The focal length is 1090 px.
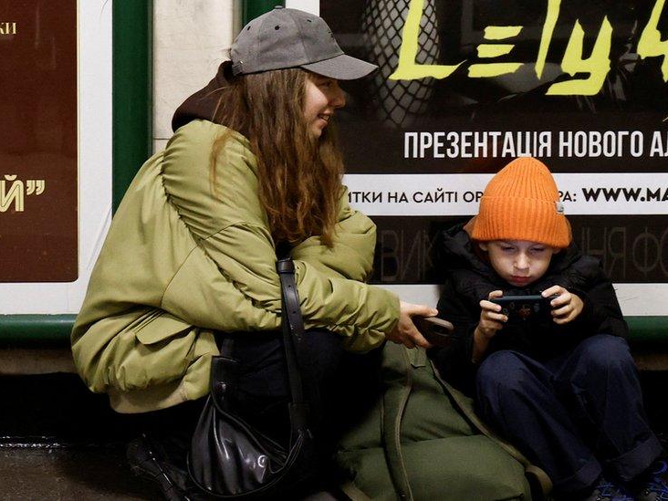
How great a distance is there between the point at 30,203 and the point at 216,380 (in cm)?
124

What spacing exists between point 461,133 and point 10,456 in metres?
1.92

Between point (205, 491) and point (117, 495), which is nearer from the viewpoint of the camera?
point (205, 491)

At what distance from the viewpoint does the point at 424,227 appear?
12.4 ft

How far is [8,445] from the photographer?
3937 millimetres

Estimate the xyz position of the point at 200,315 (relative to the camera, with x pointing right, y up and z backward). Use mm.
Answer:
(-348, -169, -2865)

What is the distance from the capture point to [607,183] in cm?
373

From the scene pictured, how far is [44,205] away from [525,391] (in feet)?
5.80

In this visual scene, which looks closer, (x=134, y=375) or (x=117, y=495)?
(x=134, y=375)

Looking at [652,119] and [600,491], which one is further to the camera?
[652,119]

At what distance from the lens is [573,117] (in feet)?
12.2

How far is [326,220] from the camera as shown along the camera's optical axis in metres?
3.09

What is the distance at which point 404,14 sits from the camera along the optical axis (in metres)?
3.70

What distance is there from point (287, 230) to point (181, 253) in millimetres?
317

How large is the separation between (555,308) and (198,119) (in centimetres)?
113

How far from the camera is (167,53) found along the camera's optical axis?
12.4 feet

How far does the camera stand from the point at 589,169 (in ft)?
12.2

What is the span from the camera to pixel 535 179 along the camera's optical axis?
3294 millimetres

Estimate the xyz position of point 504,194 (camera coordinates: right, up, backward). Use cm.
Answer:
(50, 17, -323)

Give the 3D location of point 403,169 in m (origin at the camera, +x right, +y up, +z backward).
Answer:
(0.24, 0.28, -3.74)

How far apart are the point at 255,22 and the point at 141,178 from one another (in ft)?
1.76
